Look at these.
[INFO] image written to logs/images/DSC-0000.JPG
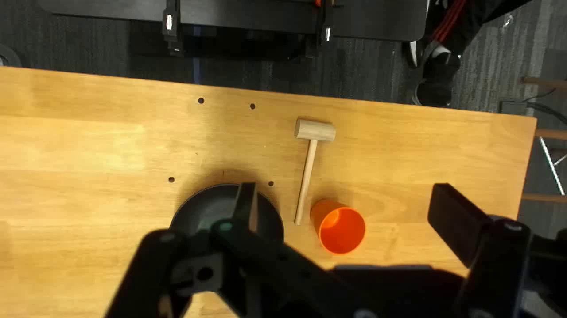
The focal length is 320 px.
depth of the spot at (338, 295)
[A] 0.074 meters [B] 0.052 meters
[A] 0.074 meters
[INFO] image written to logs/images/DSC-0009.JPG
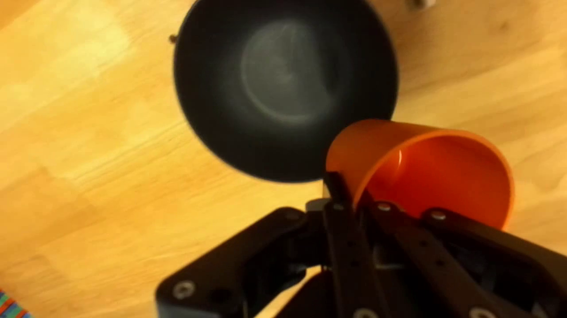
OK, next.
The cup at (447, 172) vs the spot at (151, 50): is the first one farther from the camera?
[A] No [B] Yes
[A] No
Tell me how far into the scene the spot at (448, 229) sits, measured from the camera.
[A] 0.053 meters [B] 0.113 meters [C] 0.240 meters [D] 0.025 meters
[B] 0.113 meters
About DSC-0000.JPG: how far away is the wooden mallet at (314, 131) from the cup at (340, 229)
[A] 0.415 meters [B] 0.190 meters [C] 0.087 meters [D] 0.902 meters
[B] 0.190 meters
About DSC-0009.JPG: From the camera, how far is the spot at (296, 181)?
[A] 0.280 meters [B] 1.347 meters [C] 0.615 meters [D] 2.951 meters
[A] 0.280 meters
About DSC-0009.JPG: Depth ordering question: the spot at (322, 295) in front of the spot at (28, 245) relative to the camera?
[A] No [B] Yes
[B] Yes
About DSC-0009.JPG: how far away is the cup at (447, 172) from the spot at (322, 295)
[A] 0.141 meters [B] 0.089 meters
[A] 0.141 meters
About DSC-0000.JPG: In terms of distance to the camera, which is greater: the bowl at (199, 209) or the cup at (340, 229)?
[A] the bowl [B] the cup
[B] the cup
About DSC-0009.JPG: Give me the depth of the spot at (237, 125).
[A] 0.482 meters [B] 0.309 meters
[B] 0.309 meters
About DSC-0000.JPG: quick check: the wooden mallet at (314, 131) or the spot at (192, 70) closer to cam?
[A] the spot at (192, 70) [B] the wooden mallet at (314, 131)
[B] the wooden mallet at (314, 131)
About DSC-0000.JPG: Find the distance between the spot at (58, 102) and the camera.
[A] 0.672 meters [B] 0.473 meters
[B] 0.473 meters
